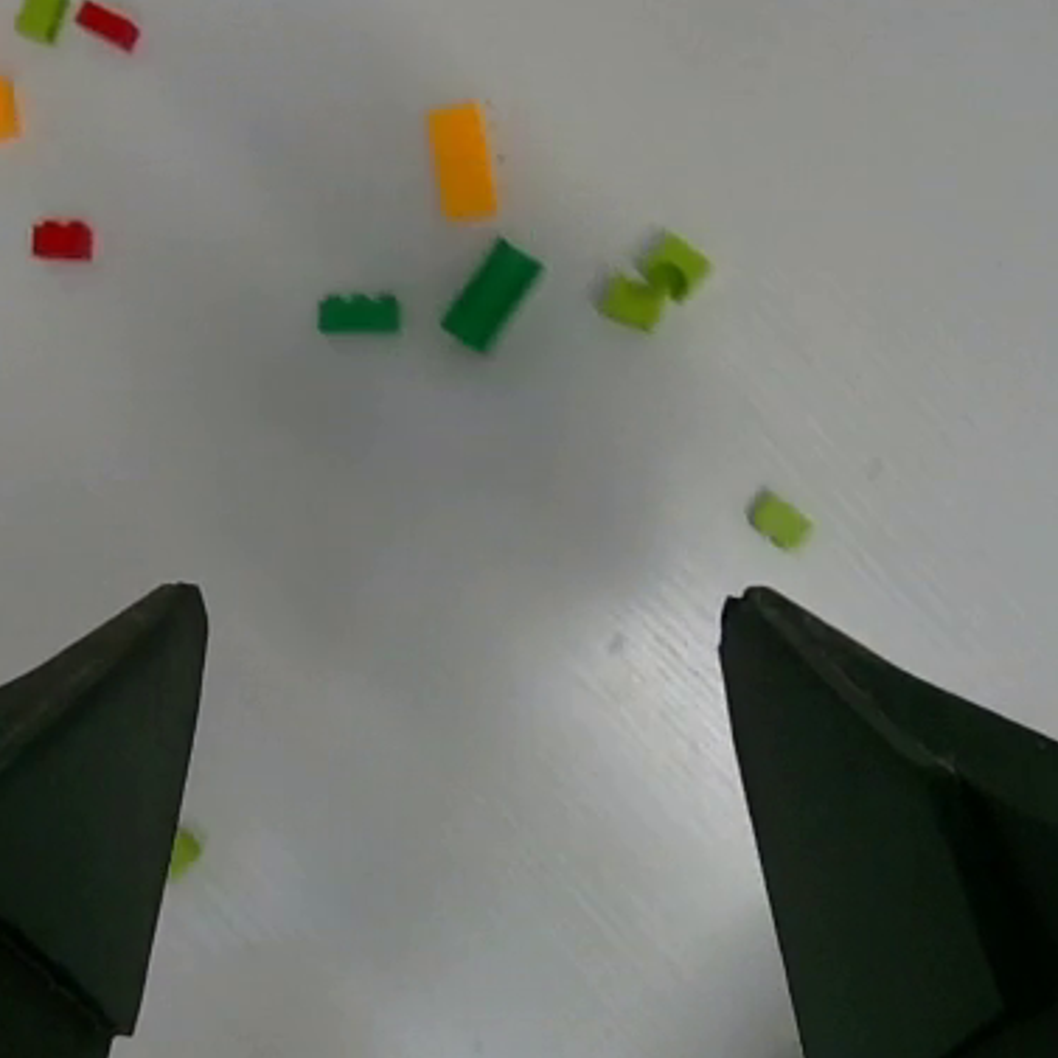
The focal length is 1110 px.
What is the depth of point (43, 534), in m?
0.338
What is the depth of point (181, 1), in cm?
33.4
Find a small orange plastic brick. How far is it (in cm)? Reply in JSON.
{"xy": [458, 127], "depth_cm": 33.0}
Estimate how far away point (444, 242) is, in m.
0.332
